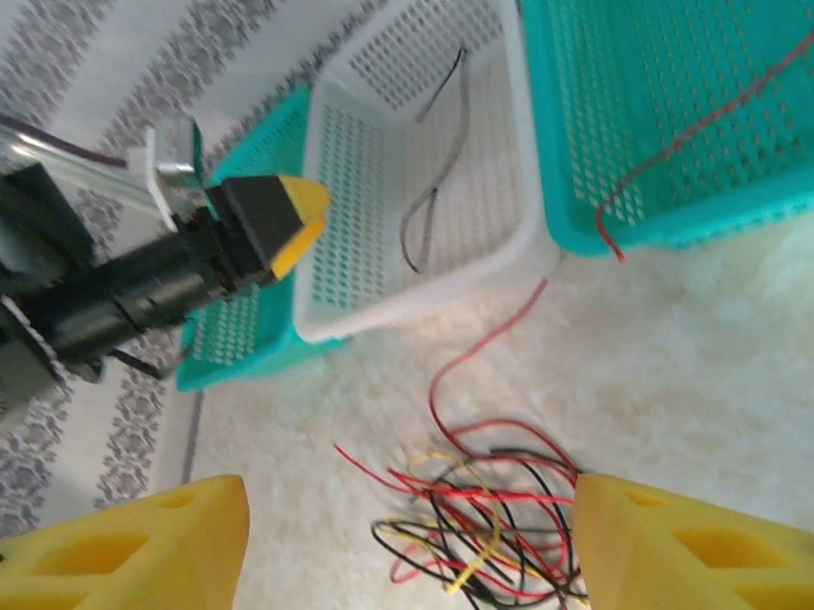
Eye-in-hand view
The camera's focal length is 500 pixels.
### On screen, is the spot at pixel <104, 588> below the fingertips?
Yes.

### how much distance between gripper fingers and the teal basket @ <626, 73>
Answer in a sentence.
The teal basket @ <626, 73> sits 42.6 centimetres from the gripper's fingertips.

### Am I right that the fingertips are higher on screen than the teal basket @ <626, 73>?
No.

